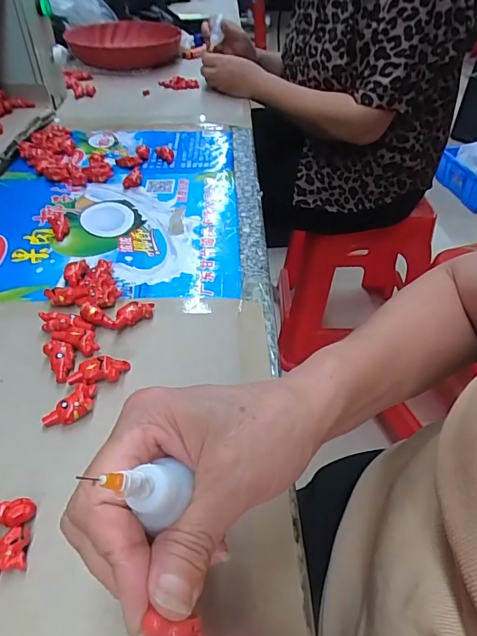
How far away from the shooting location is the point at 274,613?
0.223m

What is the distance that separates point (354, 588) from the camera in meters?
0.290

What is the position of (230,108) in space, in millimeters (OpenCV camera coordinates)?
(-16, -395, 828)

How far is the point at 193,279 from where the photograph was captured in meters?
0.407

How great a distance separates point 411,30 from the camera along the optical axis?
2.214 feet

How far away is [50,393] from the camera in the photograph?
308mm

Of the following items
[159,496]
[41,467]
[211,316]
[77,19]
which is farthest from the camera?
[77,19]

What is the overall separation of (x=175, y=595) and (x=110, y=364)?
191 mm

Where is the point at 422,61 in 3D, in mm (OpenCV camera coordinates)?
(292, -406, 696)

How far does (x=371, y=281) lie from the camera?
1.558 m

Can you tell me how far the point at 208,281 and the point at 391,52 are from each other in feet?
1.769

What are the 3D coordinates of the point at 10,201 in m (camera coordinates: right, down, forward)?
(-0.265, -0.136, 0.511)

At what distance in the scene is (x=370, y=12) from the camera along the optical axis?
0.685 m

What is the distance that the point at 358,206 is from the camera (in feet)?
2.959

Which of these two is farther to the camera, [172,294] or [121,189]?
[121,189]

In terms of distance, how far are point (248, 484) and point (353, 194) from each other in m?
0.821

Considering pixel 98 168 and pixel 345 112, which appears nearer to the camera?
pixel 98 168

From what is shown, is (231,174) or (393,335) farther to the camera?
(231,174)

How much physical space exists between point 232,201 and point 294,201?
0.420 meters

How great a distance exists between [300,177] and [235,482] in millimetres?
817

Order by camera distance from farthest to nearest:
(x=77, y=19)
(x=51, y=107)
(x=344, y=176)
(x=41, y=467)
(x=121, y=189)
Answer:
(x=77, y=19)
(x=344, y=176)
(x=51, y=107)
(x=121, y=189)
(x=41, y=467)

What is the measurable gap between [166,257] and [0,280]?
6.01 inches

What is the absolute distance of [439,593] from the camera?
0.740ft
